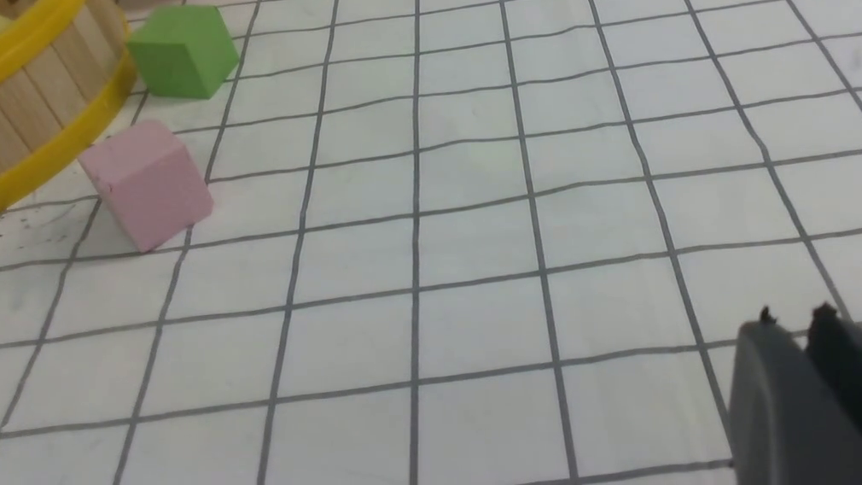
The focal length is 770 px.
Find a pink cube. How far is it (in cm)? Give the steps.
Position in the image: (149, 182)
Edge pixels: (119, 132), (180, 231)
Size in the image = sqrt((180 - 119)^2 + (231 - 132)^2) = 116 px
True size: about 4.6 cm
Distance from the camera = focal length * true size / size in the image = 770 * 4.6 / 116 = 30.5 cm
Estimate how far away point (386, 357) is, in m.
0.266
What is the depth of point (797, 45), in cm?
35.8
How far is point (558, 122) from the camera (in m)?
0.343
